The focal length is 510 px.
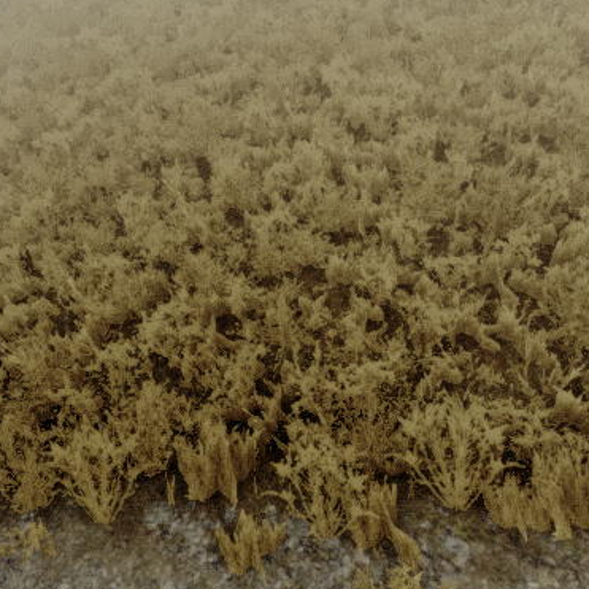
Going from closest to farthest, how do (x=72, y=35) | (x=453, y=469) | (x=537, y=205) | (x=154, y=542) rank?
1. (x=154, y=542)
2. (x=453, y=469)
3. (x=537, y=205)
4. (x=72, y=35)

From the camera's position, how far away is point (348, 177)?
5732 millimetres

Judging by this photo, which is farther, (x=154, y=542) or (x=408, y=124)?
(x=408, y=124)

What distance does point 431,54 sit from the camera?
678 cm

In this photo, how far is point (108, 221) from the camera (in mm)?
6317

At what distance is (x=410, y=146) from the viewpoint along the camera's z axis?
6.05 meters

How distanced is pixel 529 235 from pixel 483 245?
0.40 meters

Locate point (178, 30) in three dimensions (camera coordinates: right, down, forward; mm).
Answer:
(-2110, -4850, 8524)

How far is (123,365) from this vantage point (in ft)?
15.4

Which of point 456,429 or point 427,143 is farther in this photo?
point 427,143

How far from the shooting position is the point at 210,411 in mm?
4405

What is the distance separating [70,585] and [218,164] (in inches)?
175

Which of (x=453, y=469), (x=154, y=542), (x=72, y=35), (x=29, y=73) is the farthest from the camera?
(x=72, y=35)

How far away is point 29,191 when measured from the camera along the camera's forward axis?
19.8 feet

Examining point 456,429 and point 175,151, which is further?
point 175,151

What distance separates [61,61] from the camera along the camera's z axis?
876cm

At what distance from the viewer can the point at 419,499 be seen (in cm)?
395

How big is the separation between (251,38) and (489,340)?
19.4ft

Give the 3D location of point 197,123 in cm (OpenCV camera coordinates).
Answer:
(-131, -233, 648)

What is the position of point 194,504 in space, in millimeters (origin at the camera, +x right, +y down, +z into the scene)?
(-775, 1522, 3981)

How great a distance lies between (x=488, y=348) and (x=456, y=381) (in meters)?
0.42

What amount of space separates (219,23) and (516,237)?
683cm

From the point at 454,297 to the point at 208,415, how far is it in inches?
90.8
